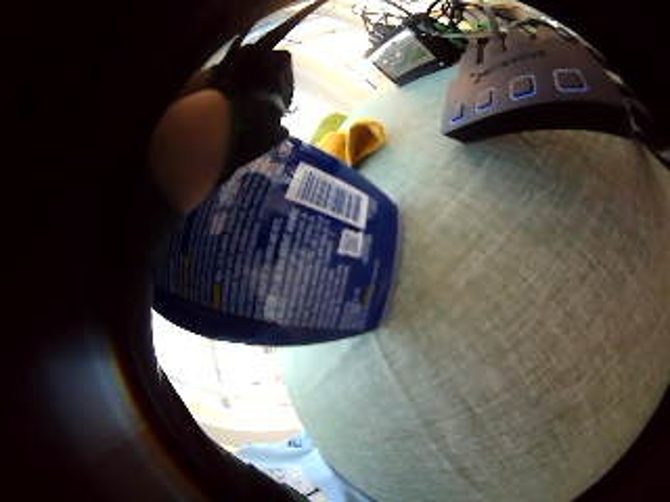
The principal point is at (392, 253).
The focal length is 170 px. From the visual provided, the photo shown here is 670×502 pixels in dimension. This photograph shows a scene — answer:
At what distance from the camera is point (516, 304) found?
32 millimetres

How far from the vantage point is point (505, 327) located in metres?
0.032

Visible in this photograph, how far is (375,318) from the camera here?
0.064 m

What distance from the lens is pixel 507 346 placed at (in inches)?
1.17
